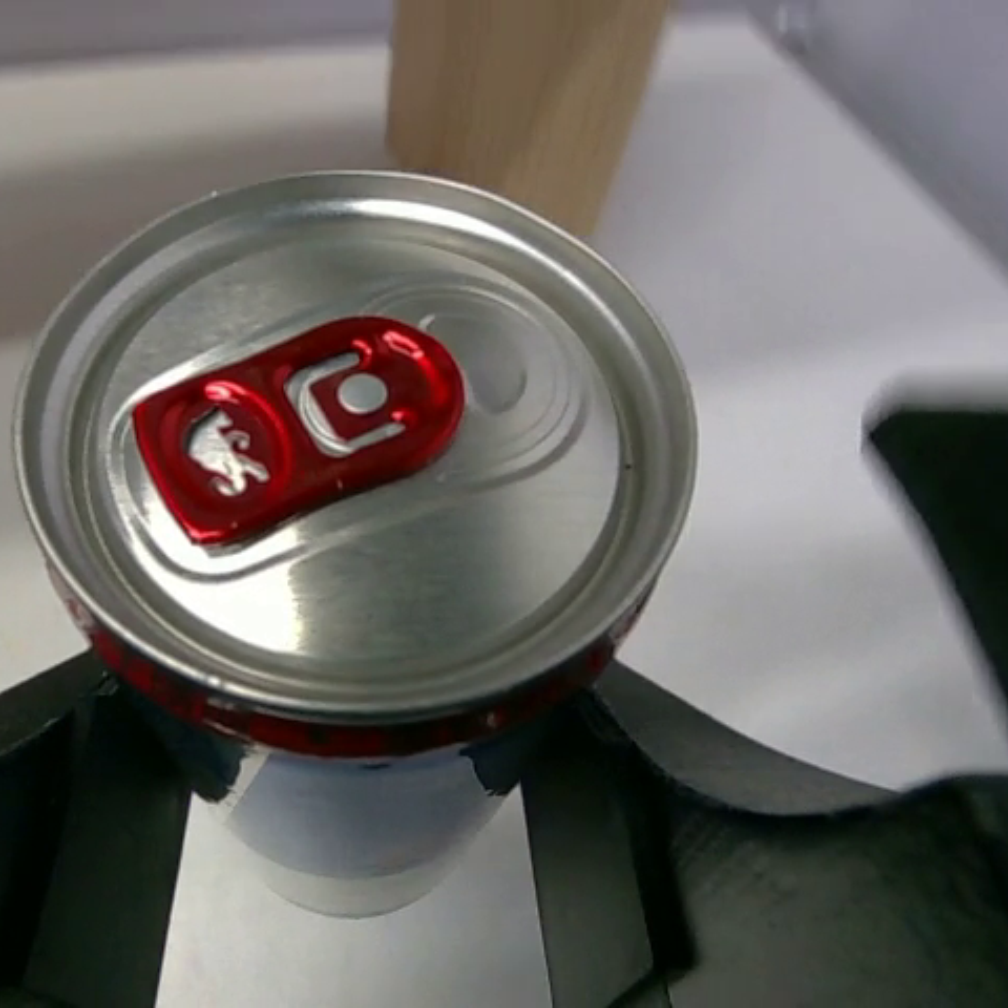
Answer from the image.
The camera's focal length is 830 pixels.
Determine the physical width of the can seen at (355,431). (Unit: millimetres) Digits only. 68
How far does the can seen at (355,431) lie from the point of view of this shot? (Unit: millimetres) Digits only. 79
